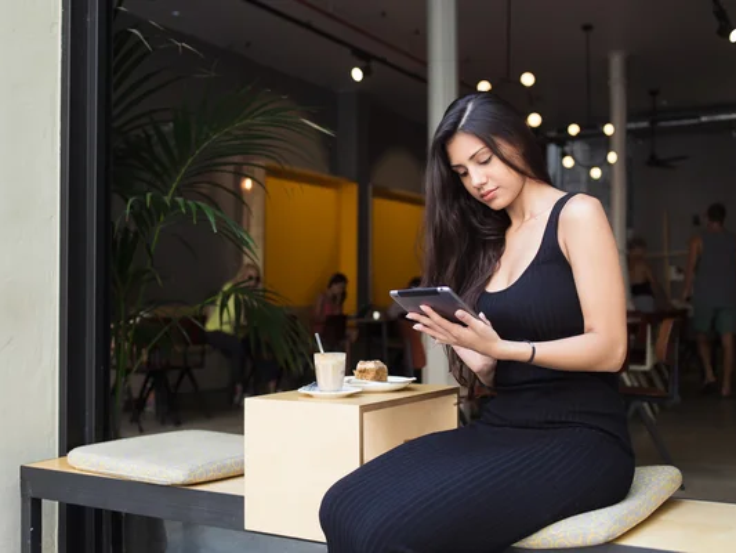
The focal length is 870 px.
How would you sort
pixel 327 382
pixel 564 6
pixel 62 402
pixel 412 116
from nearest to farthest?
pixel 327 382 → pixel 62 402 → pixel 564 6 → pixel 412 116

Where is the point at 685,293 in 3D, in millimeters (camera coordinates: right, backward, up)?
(3102, -8516, -169)

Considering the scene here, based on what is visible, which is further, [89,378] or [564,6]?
[564,6]

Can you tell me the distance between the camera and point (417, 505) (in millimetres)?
1591

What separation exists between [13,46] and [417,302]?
5.65 feet

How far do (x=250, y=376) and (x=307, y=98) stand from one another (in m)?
4.41

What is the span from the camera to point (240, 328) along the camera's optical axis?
10.8 ft

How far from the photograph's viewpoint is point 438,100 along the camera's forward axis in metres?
5.79

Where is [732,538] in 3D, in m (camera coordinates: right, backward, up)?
(0.70, -1.68, -0.50)

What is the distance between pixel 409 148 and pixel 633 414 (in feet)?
24.5

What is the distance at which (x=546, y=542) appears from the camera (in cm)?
166

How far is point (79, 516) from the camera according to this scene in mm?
2766

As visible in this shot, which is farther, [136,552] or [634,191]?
[634,191]

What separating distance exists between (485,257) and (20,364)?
1.50 m

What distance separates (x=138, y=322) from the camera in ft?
10.6

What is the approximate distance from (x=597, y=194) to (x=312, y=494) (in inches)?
541

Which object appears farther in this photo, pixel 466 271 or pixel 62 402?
pixel 62 402

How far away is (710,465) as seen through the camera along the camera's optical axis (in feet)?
16.7

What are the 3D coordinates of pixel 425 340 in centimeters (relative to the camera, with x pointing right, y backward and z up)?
(39, -585, -43)

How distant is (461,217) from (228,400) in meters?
6.74

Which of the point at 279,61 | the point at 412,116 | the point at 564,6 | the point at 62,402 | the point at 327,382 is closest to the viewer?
the point at 327,382

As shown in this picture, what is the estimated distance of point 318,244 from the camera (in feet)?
40.0

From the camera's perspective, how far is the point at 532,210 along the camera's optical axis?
1.98 metres
